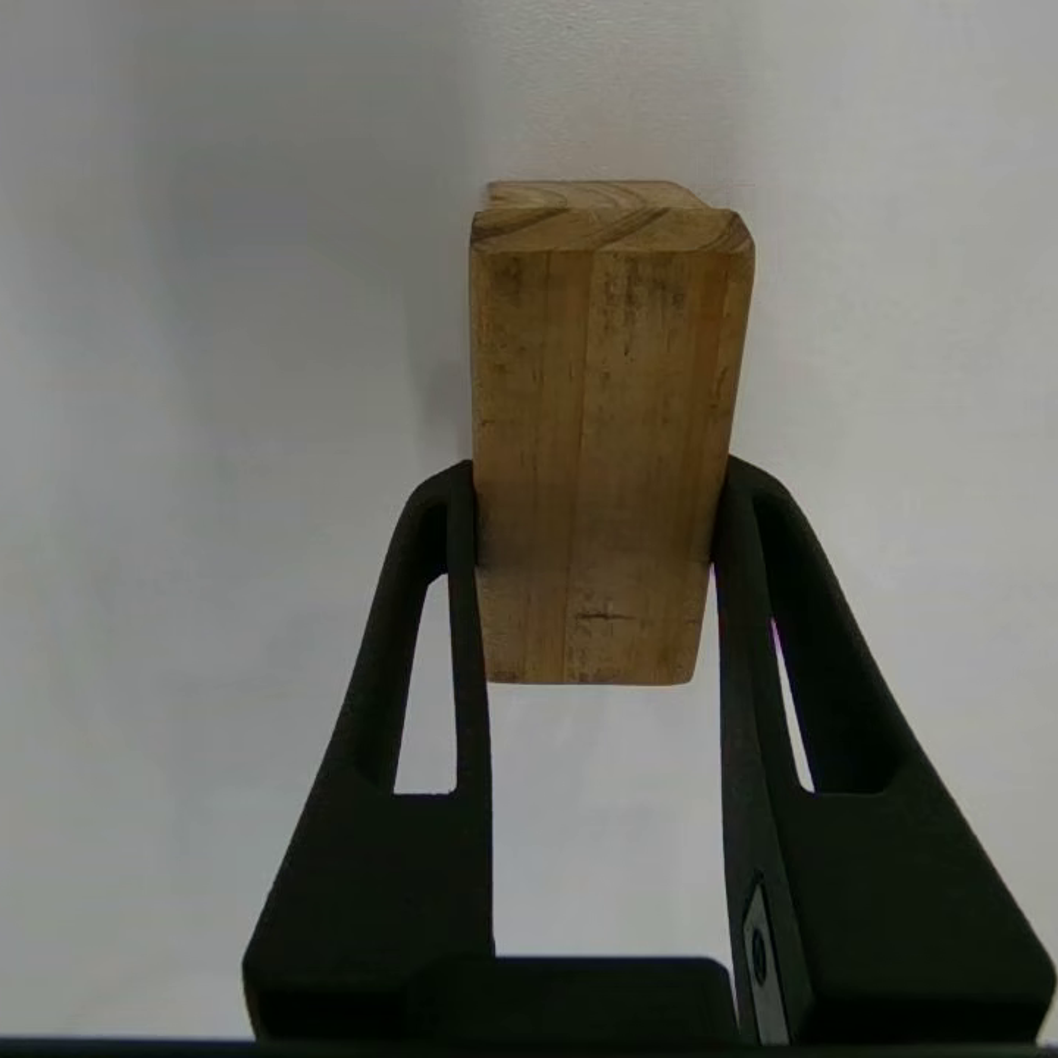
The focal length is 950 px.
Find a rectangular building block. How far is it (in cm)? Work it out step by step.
Location: (603, 428)
Edge pixels: (472, 433), (731, 433)
Span in the image = 731 − 472 = 259 px
Real span ≈ 3.5 cm
Depth = focal length × real span ÷ span in the image = 950 × 3.5 ÷ 259 = 12.8 cm
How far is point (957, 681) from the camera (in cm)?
23.6
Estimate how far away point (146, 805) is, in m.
0.227
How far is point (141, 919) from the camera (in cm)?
24.3
